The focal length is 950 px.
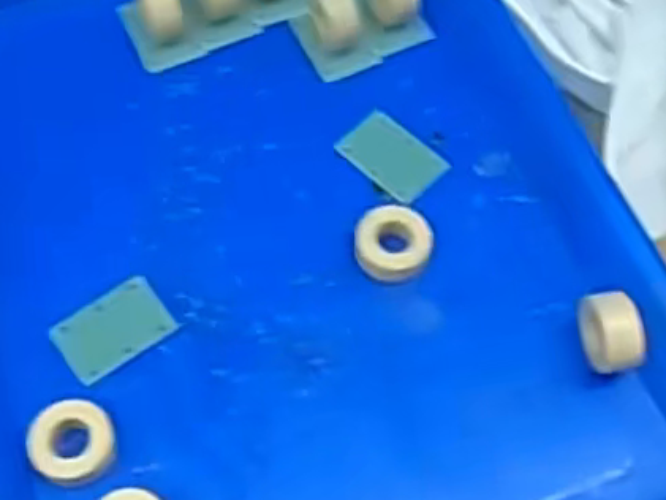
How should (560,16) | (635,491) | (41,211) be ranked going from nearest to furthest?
(635,491)
(41,211)
(560,16)

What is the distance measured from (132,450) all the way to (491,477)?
125 millimetres

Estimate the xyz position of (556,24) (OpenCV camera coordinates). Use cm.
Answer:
(9.6, -9.7, 41.2)

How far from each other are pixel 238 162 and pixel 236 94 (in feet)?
0.12

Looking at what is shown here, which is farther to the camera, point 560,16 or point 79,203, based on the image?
point 560,16

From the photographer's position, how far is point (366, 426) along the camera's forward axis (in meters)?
0.34

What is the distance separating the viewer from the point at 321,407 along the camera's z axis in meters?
0.34

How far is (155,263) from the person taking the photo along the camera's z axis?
36.1cm

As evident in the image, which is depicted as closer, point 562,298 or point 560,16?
point 562,298

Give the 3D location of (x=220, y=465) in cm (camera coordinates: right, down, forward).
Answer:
(-3.9, 7.4, 32.5)

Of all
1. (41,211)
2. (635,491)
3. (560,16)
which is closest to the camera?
(635,491)

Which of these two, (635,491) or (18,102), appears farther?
(18,102)

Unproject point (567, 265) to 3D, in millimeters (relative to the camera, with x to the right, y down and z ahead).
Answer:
(90, 6, 366)

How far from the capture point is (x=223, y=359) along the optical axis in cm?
34.4

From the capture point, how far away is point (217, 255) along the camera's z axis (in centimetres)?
36.5

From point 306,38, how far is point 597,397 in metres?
0.19

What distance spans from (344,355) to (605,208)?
112 mm

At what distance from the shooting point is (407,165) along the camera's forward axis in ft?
1.26

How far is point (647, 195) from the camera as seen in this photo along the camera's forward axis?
37.5 cm

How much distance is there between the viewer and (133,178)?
1.237ft

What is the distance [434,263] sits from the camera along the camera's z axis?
1.202 ft

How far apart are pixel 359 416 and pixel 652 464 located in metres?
0.10
